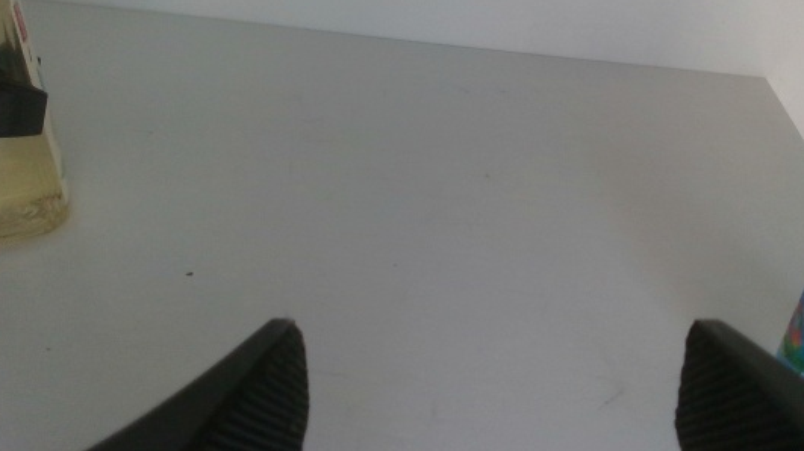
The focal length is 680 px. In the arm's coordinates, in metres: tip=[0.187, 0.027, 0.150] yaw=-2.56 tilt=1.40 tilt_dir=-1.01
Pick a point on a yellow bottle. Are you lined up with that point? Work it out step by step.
Yellow bottle: at (11, 173)
Where the gripper would land if lowered straight down: below the image
Error right in the image: about -0.229 m
Error up in the image: about 0.220 m
Image right, in the arm's axes = (cos(yaw), sin(yaw)) = (cos(-2.56), sin(-2.56)) = (-0.836, -0.549)
Image up, in the arm's axes = (-sin(yaw), cos(yaw)) = (0.549, -0.836)
Move = error right * image right + error up * image up = -0.229 * (-0.836, -0.549) + 0.220 * (0.549, -0.836) = (0.312, -0.058) m
New position = tip + move = (0.187, 0.027) + (0.312, -0.058) = (0.499, -0.031) m
Distance to move = sqrt(0.312^2 + (-0.058)^2) = 0.317 m
Lined up (within 0.02 m)? 0.317 >= 0.02, so no
